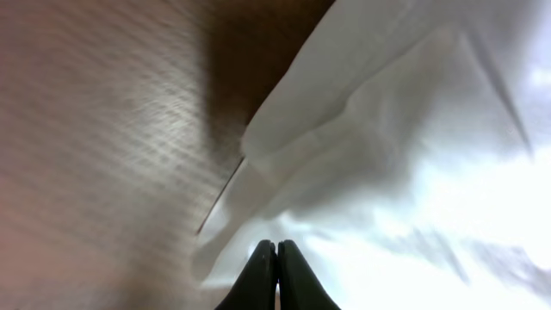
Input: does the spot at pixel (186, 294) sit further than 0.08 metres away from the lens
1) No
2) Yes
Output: 2
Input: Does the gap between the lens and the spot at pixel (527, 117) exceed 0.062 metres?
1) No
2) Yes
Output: 2
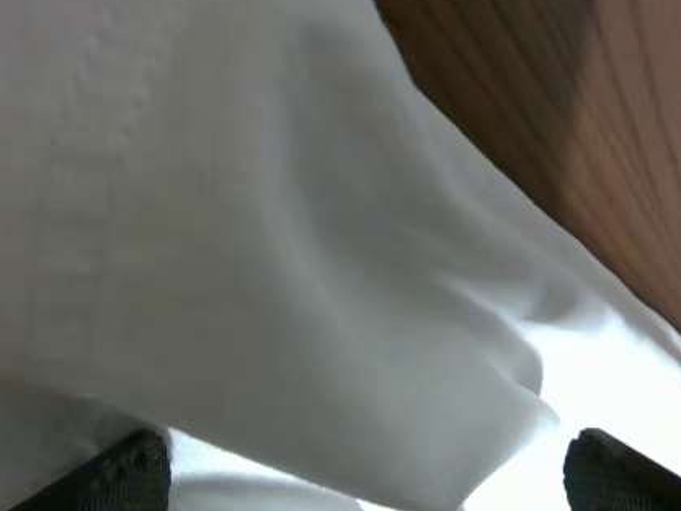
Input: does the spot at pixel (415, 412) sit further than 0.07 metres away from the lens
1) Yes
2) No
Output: 1
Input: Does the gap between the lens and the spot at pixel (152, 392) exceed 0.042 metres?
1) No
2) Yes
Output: 2
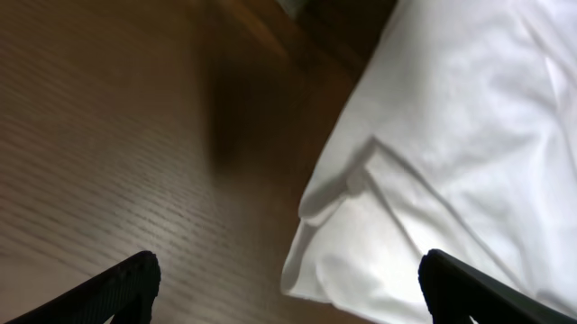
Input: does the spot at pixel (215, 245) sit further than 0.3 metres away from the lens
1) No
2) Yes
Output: 1
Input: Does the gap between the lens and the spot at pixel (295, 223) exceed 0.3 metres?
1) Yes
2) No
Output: 2
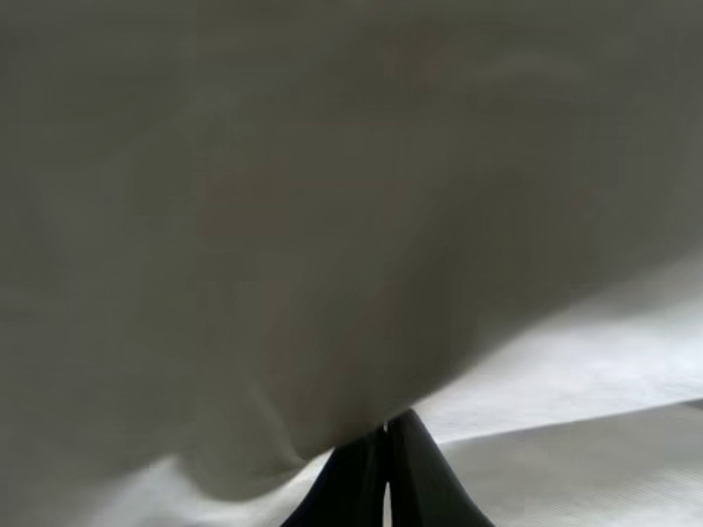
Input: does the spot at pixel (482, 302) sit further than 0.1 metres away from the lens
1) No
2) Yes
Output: 1
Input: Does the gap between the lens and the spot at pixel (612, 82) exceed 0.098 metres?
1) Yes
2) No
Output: 2
